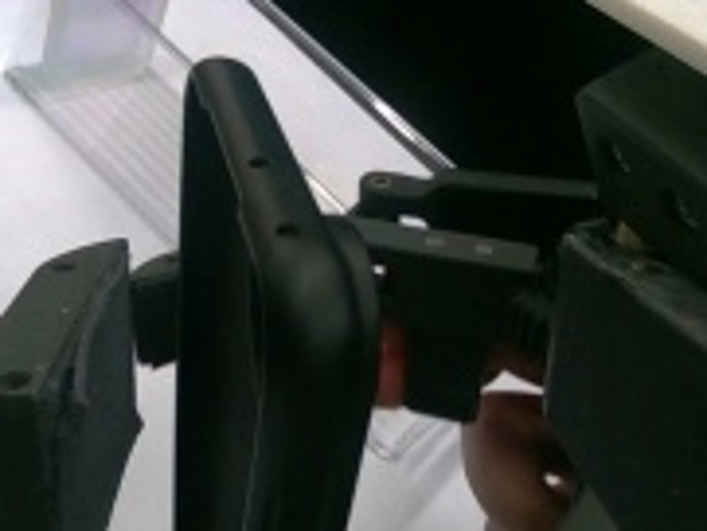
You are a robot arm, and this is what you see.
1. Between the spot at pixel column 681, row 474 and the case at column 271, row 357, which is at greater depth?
The case at column 271, row 357
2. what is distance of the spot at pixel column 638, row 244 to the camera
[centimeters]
16.4 cm
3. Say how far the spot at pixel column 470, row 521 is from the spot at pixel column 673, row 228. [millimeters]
231 mm
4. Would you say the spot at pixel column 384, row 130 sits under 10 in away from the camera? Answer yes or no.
No
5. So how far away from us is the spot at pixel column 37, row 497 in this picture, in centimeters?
6.8 cm
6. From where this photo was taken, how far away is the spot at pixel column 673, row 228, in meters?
0.149 m
